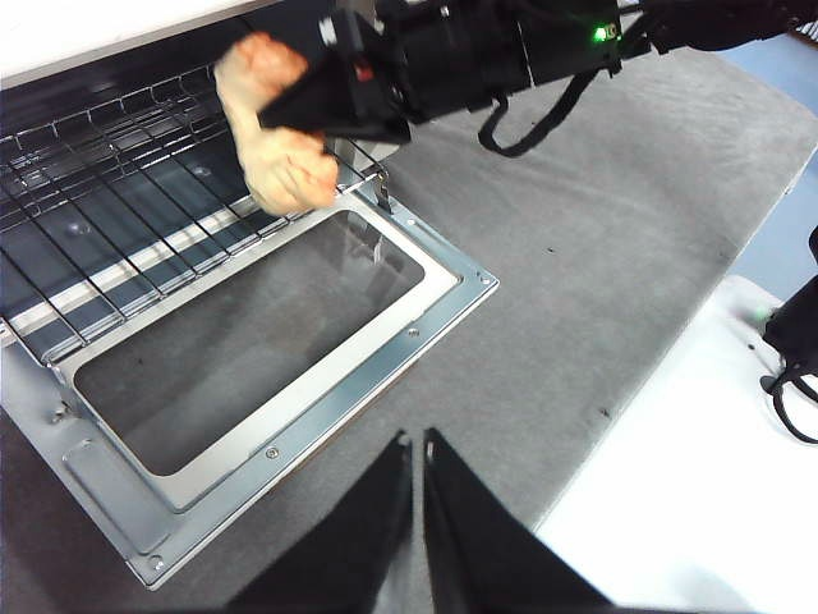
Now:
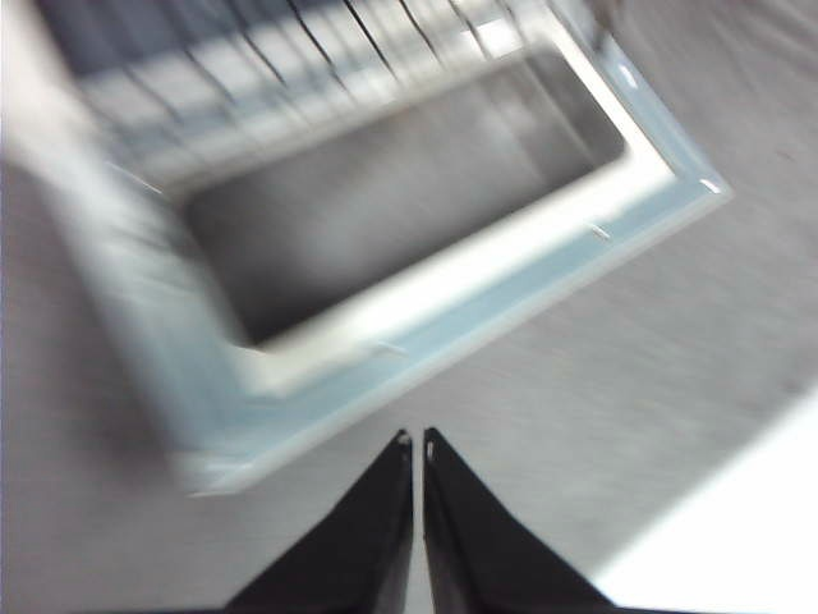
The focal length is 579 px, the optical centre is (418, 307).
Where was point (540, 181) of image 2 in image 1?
[371, 306]
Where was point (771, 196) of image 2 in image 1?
[546, 279]
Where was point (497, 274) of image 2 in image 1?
[345, 377]
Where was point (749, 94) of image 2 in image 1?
[513, 213]
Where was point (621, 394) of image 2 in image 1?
[469, 447]
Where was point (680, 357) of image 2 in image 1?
[507, 409]
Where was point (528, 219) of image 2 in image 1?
[361, 333]
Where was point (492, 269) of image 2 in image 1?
[340, 374]
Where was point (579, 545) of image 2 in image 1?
hidden
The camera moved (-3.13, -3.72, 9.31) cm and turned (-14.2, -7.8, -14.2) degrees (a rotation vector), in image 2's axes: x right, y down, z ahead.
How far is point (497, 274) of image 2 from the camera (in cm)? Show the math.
Same point in image 1: (345, 377)
Lens distortion: small
With the camera's turn undone = (345, 377) rotated by (14.2, 7.8, 14.2) degrees = (427, 224)
Disparity in x = 427 - 497 = -70 px
Pixels from centre = 427 - 418 = 9 px
Depth = (focal length · move right - pixels from centre · move ahead) / disparity = (579 · (-3.13) - 9 · 9.31) / (-70) = (-1812.27 - 83.79) / (-70) = -1896.06 / (-70) = 27.1 cm
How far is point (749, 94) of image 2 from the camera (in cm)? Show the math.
Same point in image 1: (513, 213)
Lens distortion: small
With the camera's turn undone = (513, 213) rotated by (14.2, 7.8, 14.2) degrees = (648, 92)
Disparity in x = 648 - 749 = -101 px
Pixels from centre = 648 - 418 = 230 px
Depth = (focal length · move right - pixels from centre · move ahead) / disparity = (579 · (-3.13) - 230 · 9.31) / (-101) = (-1812.27 - 2141.3) / (-101) = -3953.57 / (-101) = 39.1 cm
